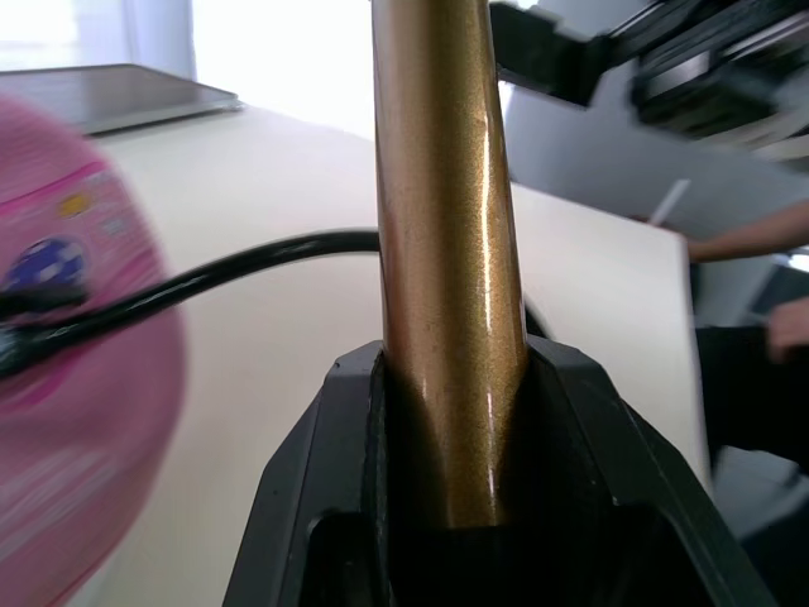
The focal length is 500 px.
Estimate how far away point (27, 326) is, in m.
0.117
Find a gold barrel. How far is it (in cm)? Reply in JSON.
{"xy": [456, 354], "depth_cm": 7.7}
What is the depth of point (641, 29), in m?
0.179
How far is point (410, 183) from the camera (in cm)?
8.7
